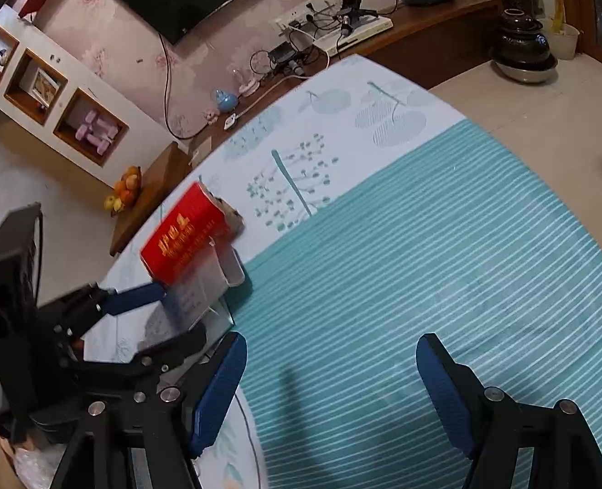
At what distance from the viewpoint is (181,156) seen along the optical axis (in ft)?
4.199

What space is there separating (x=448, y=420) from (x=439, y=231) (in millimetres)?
93

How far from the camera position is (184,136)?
4.611 feet

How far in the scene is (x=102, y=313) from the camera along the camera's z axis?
178 mm

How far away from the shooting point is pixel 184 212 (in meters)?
0.208

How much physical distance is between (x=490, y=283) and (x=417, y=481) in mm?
99

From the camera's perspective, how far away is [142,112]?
114.9 cm

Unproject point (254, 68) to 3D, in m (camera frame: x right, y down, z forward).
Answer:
(-0.262, -0.905, 1.218)

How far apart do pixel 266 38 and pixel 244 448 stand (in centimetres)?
153.6

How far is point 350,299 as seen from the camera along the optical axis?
14.2cm

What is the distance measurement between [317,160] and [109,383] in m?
0.205

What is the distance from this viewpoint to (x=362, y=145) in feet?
0.614

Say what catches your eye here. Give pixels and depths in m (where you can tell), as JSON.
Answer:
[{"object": "dark pot", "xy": [523, 49]}, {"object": "red packet", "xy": [186, 237], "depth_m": 0.211}]

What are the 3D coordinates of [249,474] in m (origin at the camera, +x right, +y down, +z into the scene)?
(-0.036, 0.136, 0.123)

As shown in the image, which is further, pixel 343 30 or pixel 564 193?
pixel 343 30

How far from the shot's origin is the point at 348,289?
0.146 meters

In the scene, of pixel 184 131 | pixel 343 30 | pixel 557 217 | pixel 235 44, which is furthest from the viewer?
pixel 184 131

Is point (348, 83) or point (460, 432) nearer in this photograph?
point (460, 432)
